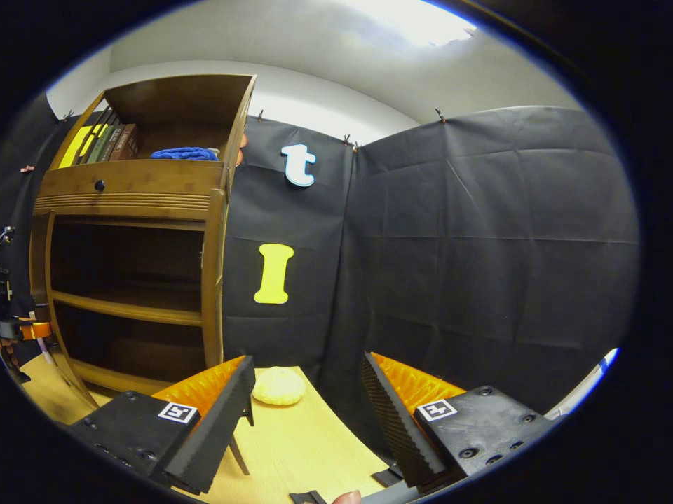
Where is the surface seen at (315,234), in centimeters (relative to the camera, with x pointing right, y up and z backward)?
(-10.9, 10.5, -115.4)

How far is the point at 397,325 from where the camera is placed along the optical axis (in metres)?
0.892

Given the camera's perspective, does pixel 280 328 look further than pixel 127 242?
Yes

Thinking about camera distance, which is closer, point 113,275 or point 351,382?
point 113,275

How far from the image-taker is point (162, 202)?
339mm

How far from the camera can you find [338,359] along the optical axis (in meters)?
1.107

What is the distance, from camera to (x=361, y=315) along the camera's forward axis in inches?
41.48

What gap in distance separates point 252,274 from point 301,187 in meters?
0.558

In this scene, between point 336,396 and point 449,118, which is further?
point 336,396

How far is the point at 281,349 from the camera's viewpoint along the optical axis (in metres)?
1.050

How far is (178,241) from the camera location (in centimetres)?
66.3

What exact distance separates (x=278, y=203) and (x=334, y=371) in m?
1.067

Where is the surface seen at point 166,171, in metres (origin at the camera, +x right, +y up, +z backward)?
(-0.345, 0.196, -0.343)

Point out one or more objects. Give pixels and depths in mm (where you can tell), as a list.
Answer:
- blue cloth (184, 153): 426 mm
- cabinet (130, 189): 300 mm
- table (305, 448)
- black cloth wall (487, 266): 657 mm

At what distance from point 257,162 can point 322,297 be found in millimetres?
857

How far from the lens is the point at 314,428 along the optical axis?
18.36 inches

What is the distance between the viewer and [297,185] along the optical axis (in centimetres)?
108.8

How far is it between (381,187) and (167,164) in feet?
3.187
